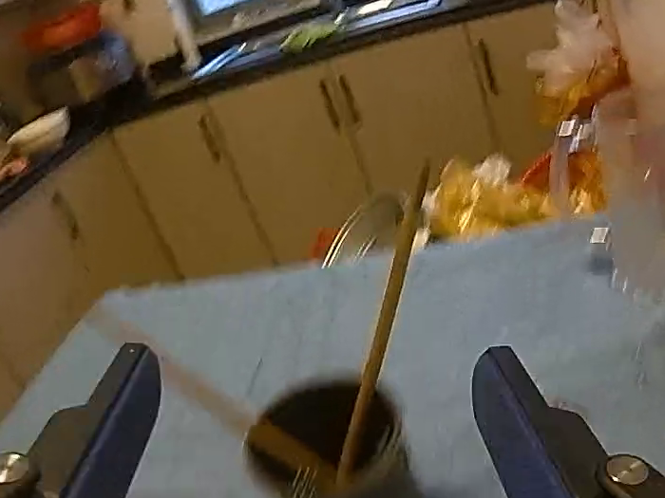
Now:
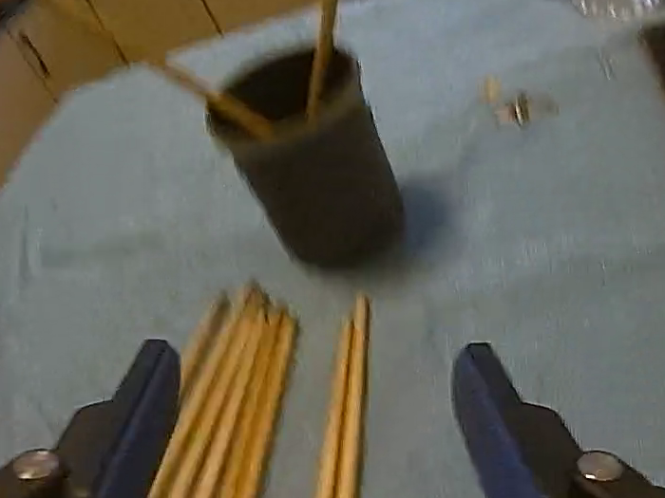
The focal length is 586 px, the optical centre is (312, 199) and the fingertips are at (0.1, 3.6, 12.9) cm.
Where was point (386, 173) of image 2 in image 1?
out of view
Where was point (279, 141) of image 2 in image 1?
out of view
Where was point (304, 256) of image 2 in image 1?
out of view
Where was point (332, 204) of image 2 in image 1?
out of view
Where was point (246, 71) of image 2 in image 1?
[285, 396]
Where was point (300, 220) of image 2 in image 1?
out of view
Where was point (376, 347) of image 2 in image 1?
out of view
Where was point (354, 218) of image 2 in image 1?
out of view
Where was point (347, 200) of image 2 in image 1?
out of view
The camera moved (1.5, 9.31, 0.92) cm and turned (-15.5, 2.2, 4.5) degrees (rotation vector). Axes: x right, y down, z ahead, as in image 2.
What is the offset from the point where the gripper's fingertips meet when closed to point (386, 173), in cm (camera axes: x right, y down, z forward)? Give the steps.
In image 1: out of view, so can't triangulate
Depth by eye ≈ 30.8 cm
Right of the camera = (x - centre x) * depth / focal length = (386 - 312) * 30.8 / 586 = 3.9 cm
Down from the camera = (y - centre y) * depth / focal length = (173 - 199) * 30.8 / 586 = -1.4 cm
Offset = (right, down, depth) - fingertips = (3.9, -1.4, 30.8) - (0.1, 3.6, 12.9) = (3.8, -5.0, 17.9) cm
Between the fingers? no
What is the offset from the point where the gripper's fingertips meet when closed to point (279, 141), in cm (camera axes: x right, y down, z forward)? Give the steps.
In image 1: out of view, so can't triangulate
Depth by eye ≈ 26.0 cm
Right of the camera = (x - centre x) * depth / focal length = (279 - 312) * 26.0 / 586 = -1.5 cm
Down from the camera = (y - centre y) * depth / focal length = (141 - 199) * 26.0 / 586 = -2.6 cm
Offset = (right, down, depth) - fingertips = (-1.5, -2.6, 26.0) - (0.1, 3.6, 12.9) = (-1.6, -6.2, 13.1) cm
Between the fingers? no
